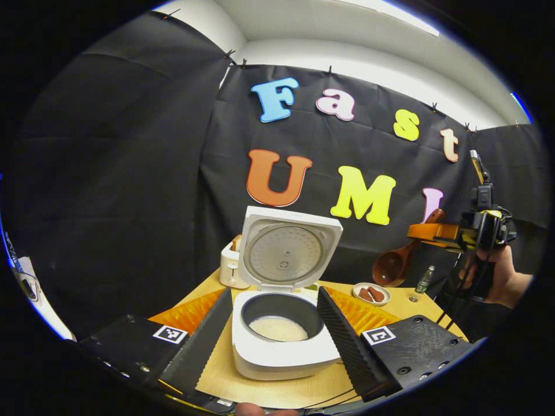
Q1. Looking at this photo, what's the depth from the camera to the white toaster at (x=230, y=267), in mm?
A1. 577mm.

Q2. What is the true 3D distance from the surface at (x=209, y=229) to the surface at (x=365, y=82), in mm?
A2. 1324mm.

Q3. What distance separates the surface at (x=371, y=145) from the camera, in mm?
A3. 838mm.

